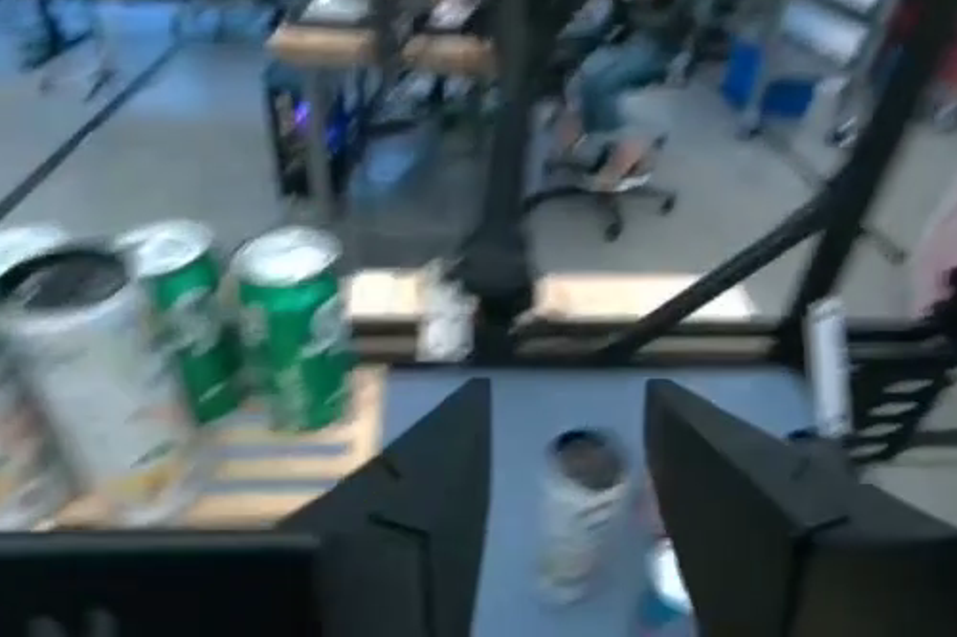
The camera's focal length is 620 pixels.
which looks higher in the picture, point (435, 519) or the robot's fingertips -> the robot's fingertips
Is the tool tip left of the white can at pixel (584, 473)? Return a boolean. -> true
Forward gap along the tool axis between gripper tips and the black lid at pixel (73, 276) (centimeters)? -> ~16.7cm
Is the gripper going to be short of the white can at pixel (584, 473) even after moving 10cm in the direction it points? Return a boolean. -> true
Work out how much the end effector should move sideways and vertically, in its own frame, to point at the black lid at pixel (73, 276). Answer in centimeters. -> 20.8cm left, 3.0cm down
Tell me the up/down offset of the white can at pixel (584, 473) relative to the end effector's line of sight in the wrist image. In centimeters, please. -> 20.4cm down
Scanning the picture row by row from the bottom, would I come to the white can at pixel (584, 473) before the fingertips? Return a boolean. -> true
